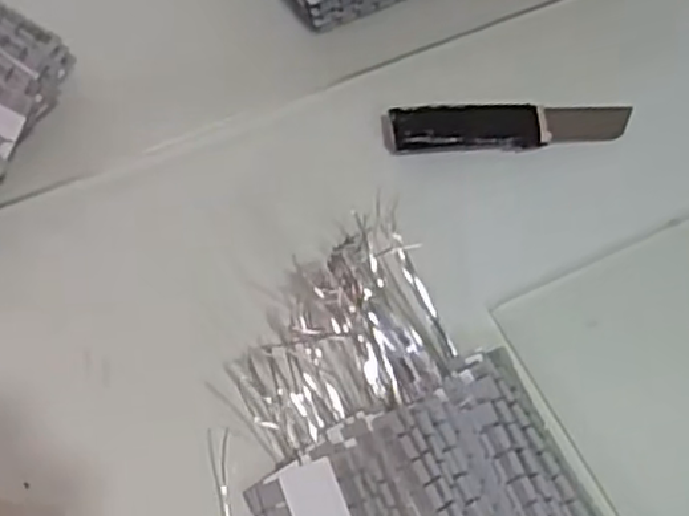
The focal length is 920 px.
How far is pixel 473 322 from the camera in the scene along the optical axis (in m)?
0.401

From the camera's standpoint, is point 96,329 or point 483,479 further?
point 96,329

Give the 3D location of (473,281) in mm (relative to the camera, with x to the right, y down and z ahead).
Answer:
(56, 11, 409)

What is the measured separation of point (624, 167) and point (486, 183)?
67 millimetres

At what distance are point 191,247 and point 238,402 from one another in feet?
0.240

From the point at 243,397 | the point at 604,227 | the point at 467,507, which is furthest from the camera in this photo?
the point at 604,227

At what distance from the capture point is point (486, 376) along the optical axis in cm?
35.5

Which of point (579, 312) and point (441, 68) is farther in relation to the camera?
point (441, 68)

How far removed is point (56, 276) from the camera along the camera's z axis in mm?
387

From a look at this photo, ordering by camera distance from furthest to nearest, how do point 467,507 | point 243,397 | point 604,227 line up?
point 604,227 → point 243,397 → point 467,507

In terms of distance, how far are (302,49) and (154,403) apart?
0.189 meters

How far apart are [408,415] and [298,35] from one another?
0.673 feet

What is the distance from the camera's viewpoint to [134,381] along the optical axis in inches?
14.69

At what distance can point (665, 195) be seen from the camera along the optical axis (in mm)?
437

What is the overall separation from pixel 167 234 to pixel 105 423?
8.7cm

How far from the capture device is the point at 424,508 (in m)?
0.336

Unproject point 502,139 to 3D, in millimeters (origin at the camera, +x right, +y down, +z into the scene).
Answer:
(73, -53, 438)

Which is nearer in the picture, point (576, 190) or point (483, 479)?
point (483, 479)

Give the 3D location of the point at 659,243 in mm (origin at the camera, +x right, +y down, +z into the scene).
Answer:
(140, -6, 422)

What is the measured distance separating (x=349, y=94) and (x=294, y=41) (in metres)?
0.041

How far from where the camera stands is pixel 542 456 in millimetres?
345

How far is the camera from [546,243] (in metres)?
0.417

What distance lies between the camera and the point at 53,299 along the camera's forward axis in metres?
0.384
